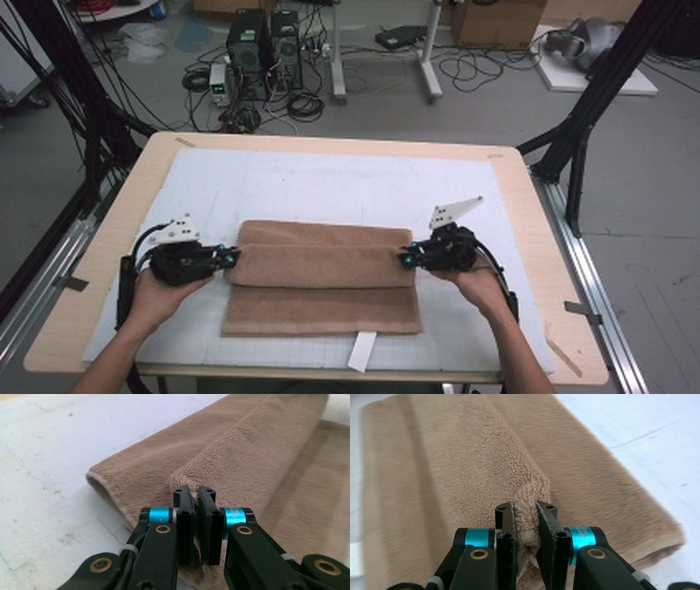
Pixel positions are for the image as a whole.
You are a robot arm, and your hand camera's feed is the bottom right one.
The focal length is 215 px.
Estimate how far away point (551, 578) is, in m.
0.080
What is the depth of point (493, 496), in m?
0.158
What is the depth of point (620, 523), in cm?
14.5
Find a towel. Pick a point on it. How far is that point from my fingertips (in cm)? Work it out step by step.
Where the fingertips would meet: at (518, 524), depth ≈ 11.2 cm
Towel: at (456, 457), depth ≈ 19.4 cm
Ahead = object depth − fingertip depth = 19.4 − 11.2 = 8.2 cm
Right of the fingertips ≈ -5.0 cm
Down from the fingertips ≈ -5.6 cm
Total distance = √(ahead² + right² + down²) = √(8.2² + (-5.0)² + (-5.6)²) = 11.1 cm
